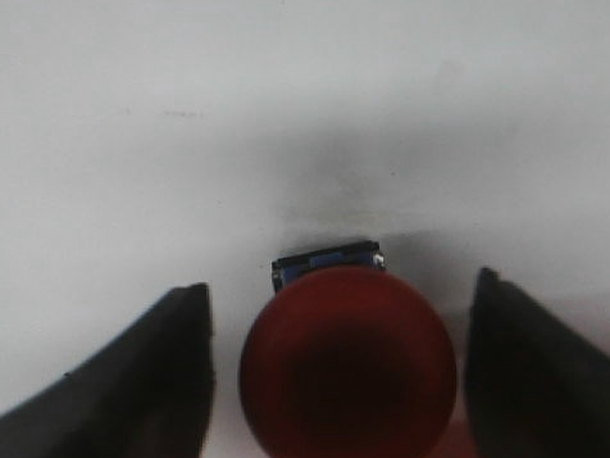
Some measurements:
Tell me how far into the scene the spot at (608, 296) sits, measured from the camera.
(A) 7 centimetres
(B) 31 centimetres
(C) 12 centimetres
(D) 19 centimetres
D
Tell me how far into the scene the spot at (114, 63) sits, measured from the camera.
(A) 58 centimetres
(B) 33 centimetres
(C) 19 centimetres
C
Tell me how far into the scene the spot at (332, 149) sits, measured from the camera.
(A) 10 centimetres
(B) 19 centimetres
(C) 76 centimetres
(D) 38 centimetres
B
